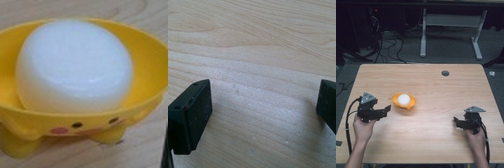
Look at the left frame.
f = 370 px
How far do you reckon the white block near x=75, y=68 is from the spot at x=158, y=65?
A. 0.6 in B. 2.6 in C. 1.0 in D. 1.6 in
B. 2.6 in
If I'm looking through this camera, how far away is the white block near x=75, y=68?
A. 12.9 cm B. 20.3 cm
B. 20.3 cm
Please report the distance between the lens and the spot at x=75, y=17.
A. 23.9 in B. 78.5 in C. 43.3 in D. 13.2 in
D. 13.2 in
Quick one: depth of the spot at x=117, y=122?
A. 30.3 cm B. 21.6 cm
B. 21.6 cm
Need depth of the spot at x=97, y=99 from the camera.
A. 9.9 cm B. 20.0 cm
B. 20.0 cm
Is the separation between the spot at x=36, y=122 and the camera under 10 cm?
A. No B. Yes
A. No
